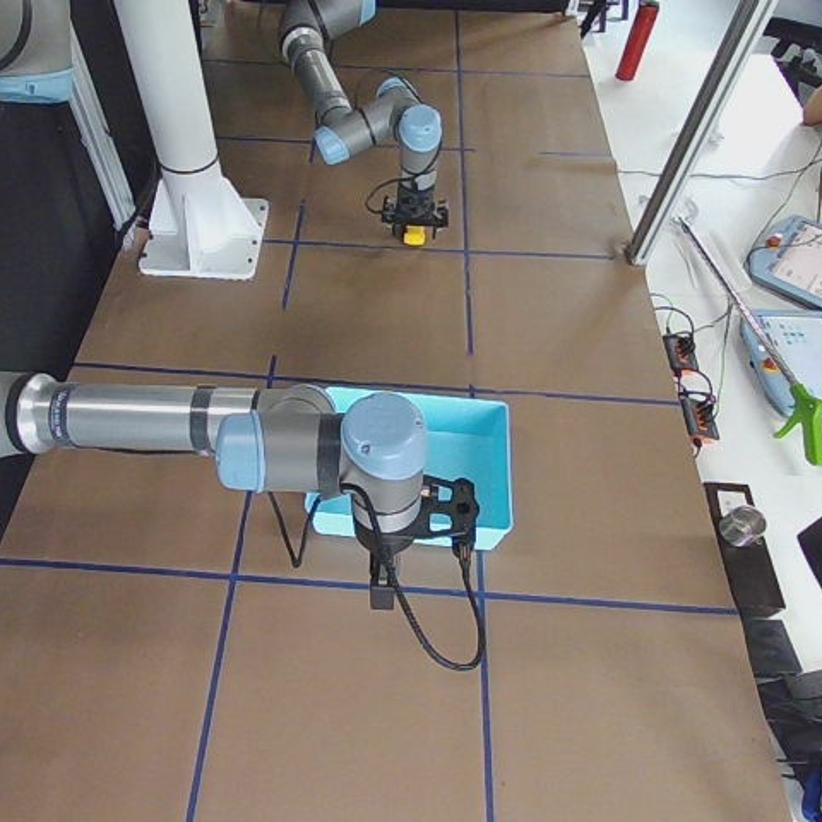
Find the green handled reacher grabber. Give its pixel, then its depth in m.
(809, 410), 1.231 m
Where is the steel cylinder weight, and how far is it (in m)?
(742, 526), 1.084 m
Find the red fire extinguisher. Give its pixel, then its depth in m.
(639, 31), 1.982 m
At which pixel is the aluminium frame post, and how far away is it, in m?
(682, 175), 1.244 m
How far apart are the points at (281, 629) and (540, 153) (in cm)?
138.6
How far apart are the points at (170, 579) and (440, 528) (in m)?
0.56
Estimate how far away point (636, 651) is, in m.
0.96
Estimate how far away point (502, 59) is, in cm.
196.4
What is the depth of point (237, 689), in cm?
92.9
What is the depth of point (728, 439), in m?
1.30
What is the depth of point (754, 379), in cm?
138.0
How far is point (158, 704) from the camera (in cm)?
91.5
